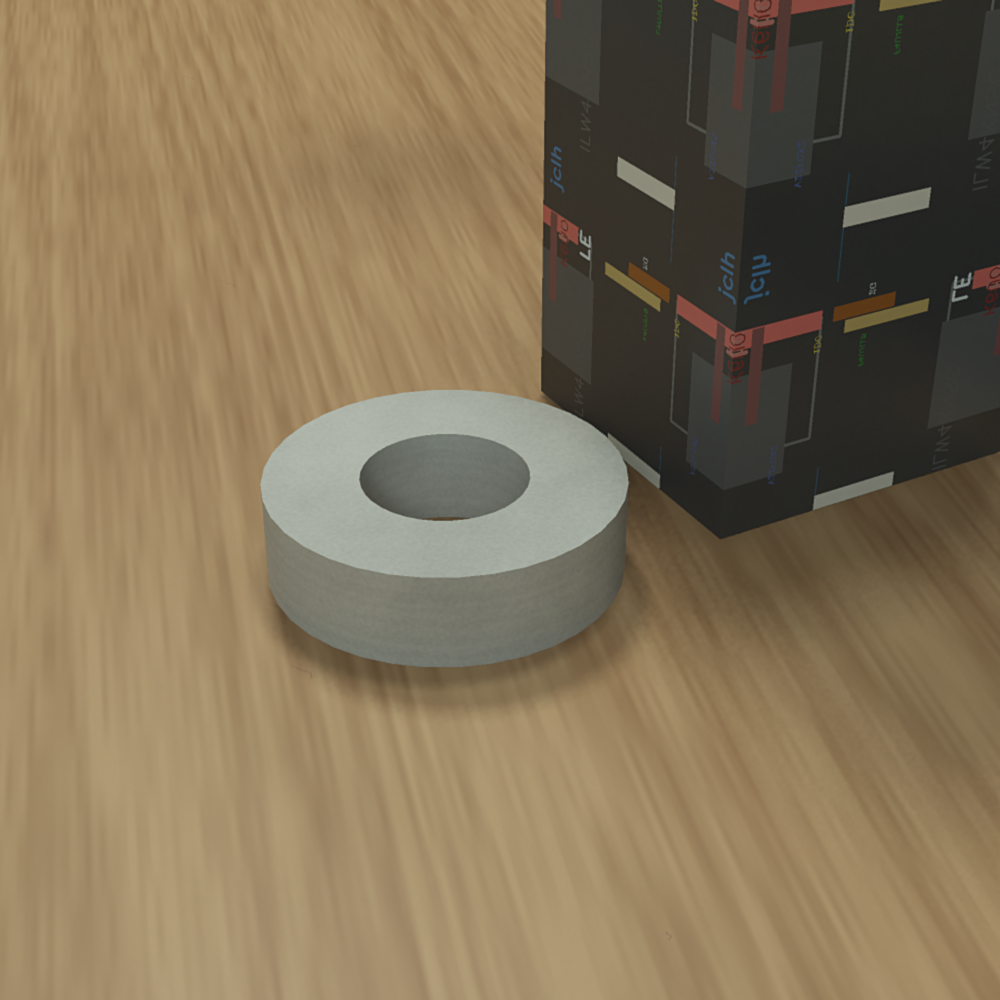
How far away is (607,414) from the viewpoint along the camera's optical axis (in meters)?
0.380

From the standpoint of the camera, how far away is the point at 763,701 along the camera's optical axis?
0.309m

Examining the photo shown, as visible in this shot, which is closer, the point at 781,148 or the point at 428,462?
the point at 781,148

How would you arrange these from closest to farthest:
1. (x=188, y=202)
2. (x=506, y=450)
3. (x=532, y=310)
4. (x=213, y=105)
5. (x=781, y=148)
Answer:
(x=781, y=148), (x=506, y=450), (x=532, y=310), (x=188, y=202), (x=213, y=105)

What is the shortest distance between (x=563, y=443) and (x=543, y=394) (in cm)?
5.9

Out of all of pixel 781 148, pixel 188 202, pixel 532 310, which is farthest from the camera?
pixel 188 202

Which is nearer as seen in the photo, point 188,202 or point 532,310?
point 532,310

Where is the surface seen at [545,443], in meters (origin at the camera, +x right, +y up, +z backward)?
(0.009, 0.011, -0.347)

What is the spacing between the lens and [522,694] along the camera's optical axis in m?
0.311

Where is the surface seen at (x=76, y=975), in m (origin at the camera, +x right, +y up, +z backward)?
(-0.060, -0.067, -0.256)

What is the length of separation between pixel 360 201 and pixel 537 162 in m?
0.058

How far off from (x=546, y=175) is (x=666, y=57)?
0.185 ft

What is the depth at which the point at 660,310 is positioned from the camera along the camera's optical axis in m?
0.350

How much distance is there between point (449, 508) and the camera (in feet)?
1.179

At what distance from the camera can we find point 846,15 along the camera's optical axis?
0.307 metres

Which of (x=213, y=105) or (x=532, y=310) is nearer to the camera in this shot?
(x=532, y=310)

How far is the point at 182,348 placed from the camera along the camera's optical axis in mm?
425

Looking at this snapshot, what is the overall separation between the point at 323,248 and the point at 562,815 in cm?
23.0

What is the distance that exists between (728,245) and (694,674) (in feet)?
0.252

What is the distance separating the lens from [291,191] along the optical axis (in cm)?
50.9

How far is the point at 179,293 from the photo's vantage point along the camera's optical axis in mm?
451

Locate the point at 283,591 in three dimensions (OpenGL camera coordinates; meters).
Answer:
(-0.040, -0.017, -0.329)

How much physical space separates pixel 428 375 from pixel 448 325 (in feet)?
0.087
